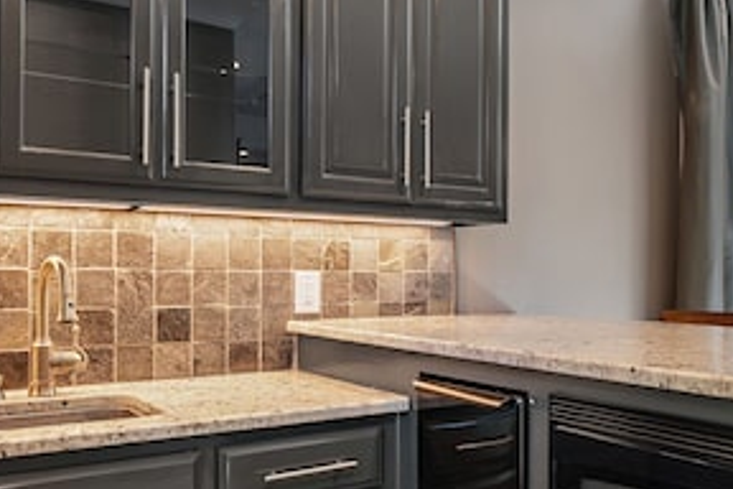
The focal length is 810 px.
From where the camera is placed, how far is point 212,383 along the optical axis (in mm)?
2298

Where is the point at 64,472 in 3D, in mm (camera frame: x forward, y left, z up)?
(1593, 582, -448)

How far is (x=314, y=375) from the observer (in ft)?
7.90

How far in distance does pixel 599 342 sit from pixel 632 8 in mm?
2141

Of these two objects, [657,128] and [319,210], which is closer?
[319,210]

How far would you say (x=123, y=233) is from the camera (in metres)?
2.31

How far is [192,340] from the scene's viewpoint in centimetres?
238

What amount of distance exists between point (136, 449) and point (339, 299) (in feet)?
3.53

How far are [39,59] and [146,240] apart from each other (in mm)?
594

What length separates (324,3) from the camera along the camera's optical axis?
2274 millimetres

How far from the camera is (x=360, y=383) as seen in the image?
2212 mm

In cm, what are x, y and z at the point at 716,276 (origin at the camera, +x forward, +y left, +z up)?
(325, -146, -14)

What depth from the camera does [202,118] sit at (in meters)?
2.09

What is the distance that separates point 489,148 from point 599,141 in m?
0.93

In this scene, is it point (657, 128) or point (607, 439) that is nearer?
point (607, 439)

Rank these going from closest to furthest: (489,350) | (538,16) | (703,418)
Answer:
(703,418), (489,350), (538,16)

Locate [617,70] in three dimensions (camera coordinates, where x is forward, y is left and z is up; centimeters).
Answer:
(335, -105, 72)

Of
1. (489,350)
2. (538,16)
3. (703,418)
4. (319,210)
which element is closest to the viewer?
(703,418)

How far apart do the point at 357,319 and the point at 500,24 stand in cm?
103

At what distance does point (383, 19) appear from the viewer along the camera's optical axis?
2367mm

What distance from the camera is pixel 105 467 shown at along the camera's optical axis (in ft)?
5.35

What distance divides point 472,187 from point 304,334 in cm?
69
